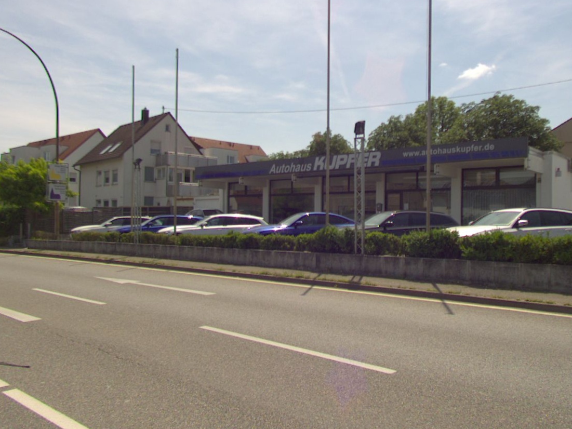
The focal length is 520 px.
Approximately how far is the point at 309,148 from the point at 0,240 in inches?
1425

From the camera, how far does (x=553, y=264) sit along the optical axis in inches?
362

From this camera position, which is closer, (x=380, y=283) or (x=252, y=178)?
(x=380, y=283)

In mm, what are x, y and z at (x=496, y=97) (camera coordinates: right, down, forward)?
(19018, -10222, 46009)

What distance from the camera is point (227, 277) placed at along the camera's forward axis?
512 inches

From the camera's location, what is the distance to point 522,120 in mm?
42831

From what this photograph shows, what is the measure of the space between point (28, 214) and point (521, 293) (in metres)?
25.8

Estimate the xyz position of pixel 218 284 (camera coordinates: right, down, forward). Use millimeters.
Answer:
(-1501, 1536, 11718)

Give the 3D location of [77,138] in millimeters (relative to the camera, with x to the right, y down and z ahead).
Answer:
(-28404, -10078, 71787)

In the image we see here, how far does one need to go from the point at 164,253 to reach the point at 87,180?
41265mm

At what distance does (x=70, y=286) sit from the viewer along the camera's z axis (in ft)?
38.6

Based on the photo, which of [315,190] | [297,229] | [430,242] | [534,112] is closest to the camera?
[430,242]

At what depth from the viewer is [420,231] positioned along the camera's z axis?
35.9 feet

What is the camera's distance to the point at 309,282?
11052mm

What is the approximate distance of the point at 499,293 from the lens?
28.7 ft

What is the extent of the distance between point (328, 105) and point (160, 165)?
127ft

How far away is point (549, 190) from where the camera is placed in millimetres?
20453

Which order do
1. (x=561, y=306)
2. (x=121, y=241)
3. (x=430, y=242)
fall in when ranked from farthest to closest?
(x=121, y=241) → (x=430, y=242) → (x=561, y=306)

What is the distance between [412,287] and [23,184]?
2317 centimetres

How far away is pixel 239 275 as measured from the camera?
41.6ft

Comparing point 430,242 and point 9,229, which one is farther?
point 9,229

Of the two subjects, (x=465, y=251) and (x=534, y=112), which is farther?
(x=534, y=112)

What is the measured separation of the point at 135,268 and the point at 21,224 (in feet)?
52.3
